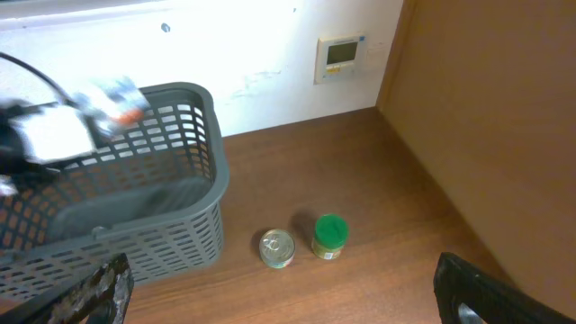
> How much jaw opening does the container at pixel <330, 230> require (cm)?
About 6.2 cm across.
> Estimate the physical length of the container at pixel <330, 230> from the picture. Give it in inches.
It's 3.7 in long.
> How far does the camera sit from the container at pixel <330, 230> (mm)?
575 mm, roughly.
